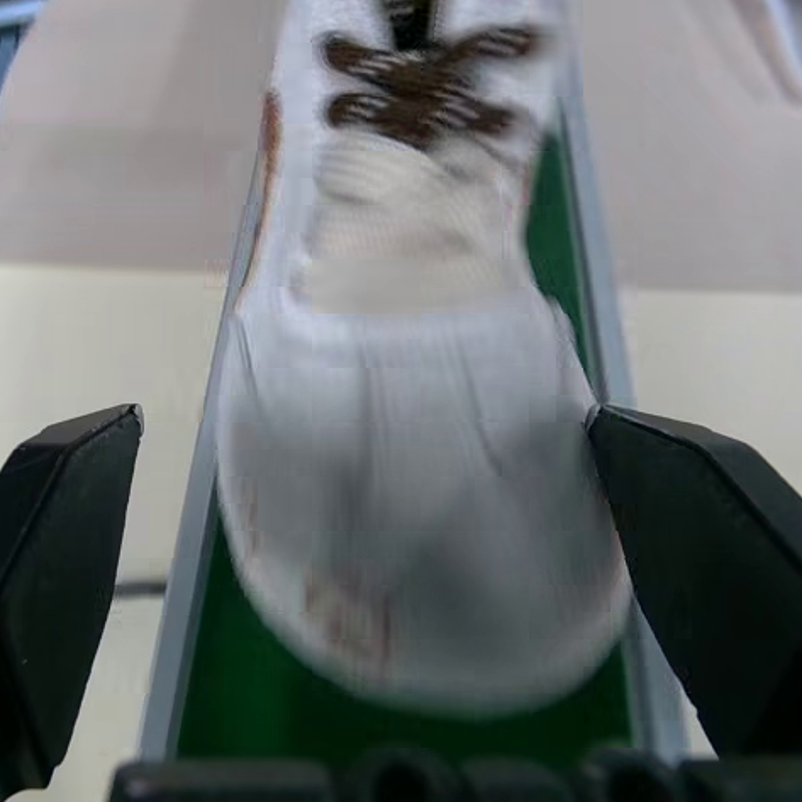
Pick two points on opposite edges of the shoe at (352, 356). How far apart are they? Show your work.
Physical size ≈ 5.8 cm
Endpoints: (225, 373), (569, 328)
Size in pixels = √((569 - 225)² + (373 - 328)²) = 347 px
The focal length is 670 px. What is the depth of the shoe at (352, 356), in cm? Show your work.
Distance from the camera = focal length × physical size / size in pixels = 670 × 5.8 / 347 = 11.2 cm
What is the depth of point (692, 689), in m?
0.077
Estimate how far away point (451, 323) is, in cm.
10.7
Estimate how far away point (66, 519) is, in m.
0.075
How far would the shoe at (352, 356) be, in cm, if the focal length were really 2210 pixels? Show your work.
Distance from the camera = focal length × physical size / size in pixels = 2210 × 5.8 / 347 = 36.9 cm
